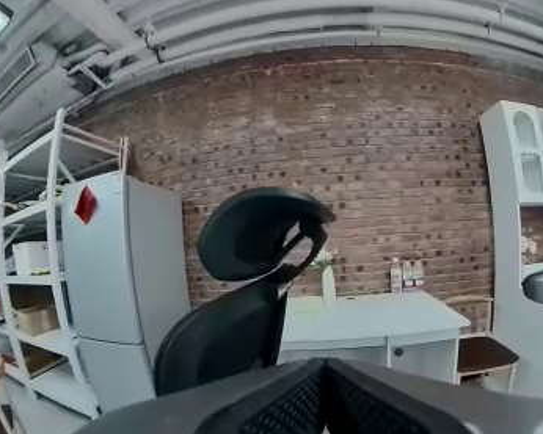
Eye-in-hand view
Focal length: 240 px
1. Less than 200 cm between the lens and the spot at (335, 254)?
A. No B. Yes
B.
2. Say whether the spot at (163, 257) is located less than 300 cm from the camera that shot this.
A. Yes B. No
A.
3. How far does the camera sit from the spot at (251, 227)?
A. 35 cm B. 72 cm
A.
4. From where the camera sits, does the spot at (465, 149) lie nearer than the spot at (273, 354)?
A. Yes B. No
B.
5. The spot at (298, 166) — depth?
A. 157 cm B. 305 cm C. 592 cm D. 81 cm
A.
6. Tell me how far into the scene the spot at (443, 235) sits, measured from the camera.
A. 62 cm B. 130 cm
B.
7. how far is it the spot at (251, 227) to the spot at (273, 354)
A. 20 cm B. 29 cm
B.
